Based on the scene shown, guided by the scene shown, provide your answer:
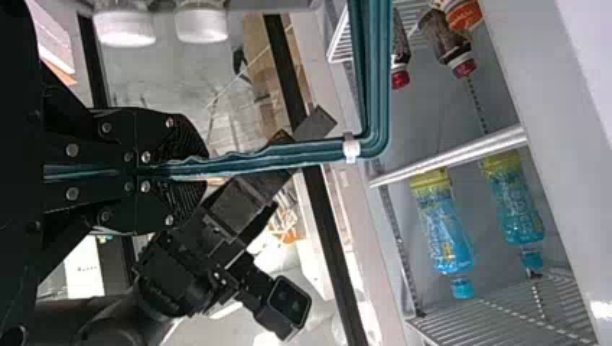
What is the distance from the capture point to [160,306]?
0.263m

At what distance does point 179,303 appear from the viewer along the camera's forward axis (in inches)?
10.47
